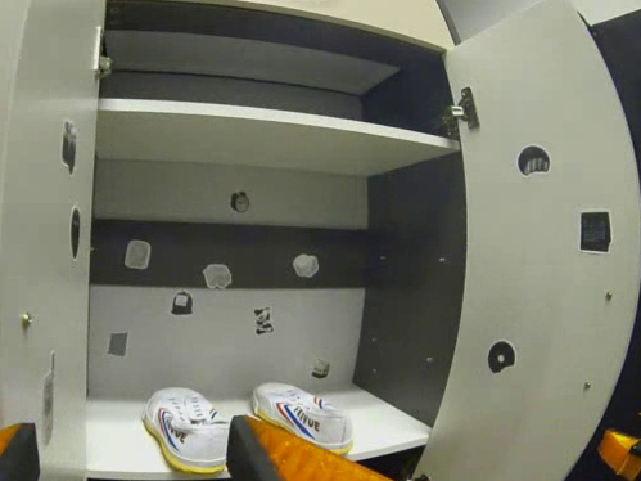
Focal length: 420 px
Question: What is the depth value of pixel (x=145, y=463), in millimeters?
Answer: 390

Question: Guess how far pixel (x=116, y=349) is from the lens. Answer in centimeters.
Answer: 61.3

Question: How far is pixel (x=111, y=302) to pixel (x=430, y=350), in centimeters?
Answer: 53.4

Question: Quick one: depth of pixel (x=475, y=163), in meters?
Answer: 0.553

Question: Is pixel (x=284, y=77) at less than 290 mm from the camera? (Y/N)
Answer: N

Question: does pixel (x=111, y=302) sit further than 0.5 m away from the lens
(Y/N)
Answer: Y

